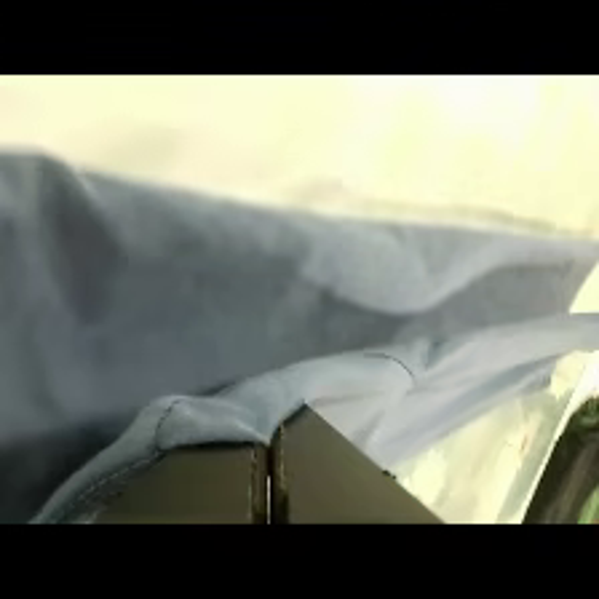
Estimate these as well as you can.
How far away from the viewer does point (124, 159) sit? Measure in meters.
0.193 meters.
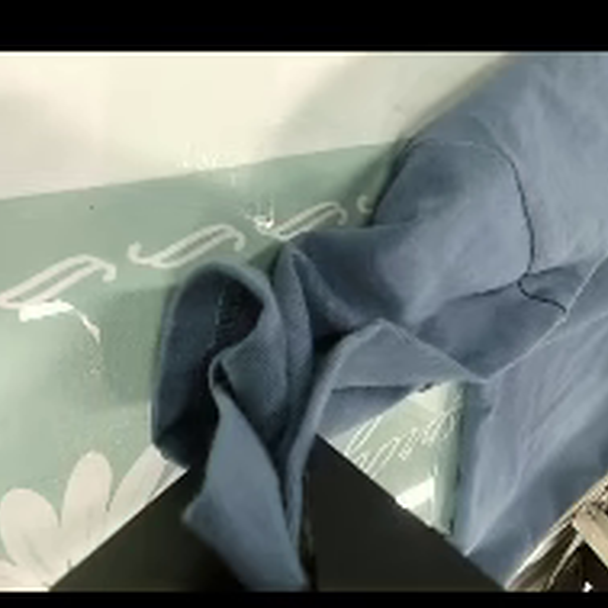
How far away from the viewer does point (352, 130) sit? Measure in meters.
0.198 meters.
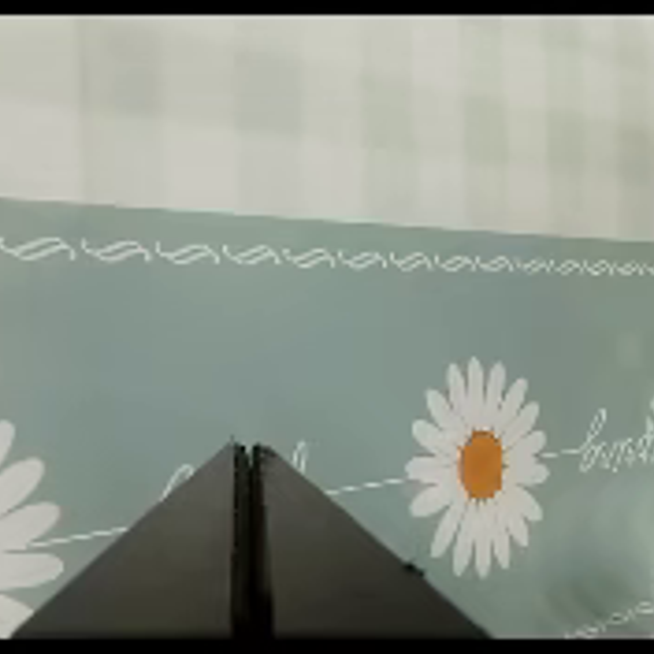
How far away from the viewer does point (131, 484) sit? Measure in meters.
0.363 meters.
